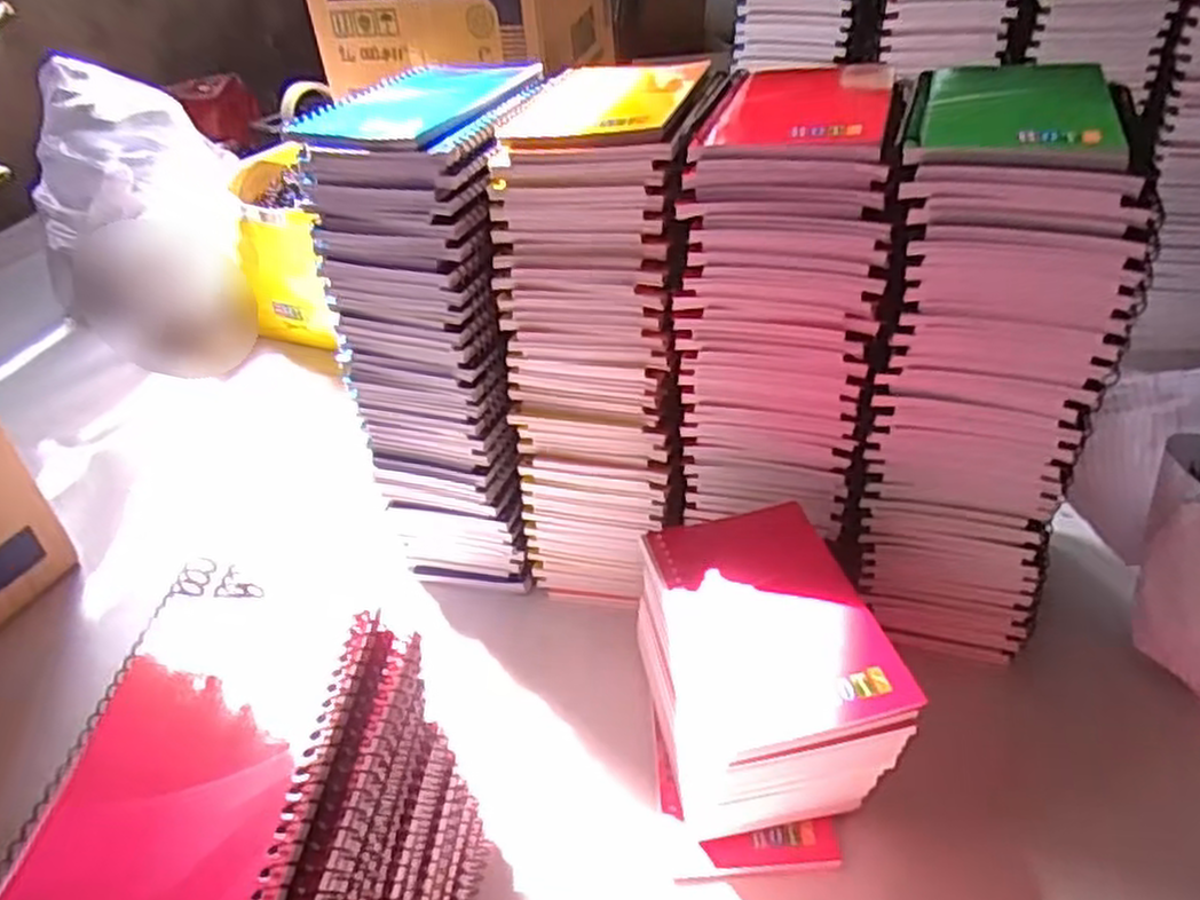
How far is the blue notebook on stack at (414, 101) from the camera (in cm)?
47.3
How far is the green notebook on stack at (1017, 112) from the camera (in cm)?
38.3
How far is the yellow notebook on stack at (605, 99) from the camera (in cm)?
44.6
